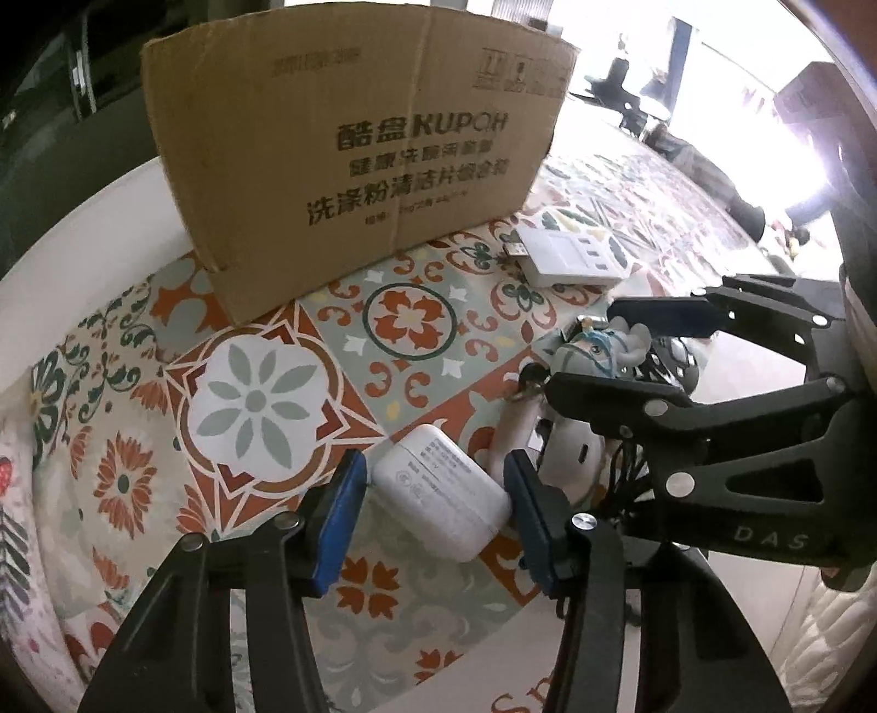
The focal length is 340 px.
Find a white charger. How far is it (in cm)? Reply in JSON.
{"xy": [431, 486], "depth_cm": 9.9}
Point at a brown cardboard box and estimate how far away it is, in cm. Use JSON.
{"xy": [324, 140], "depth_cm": 10.4}
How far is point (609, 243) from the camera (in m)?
0.26
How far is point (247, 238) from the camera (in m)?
0.12
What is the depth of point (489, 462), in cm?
14.1
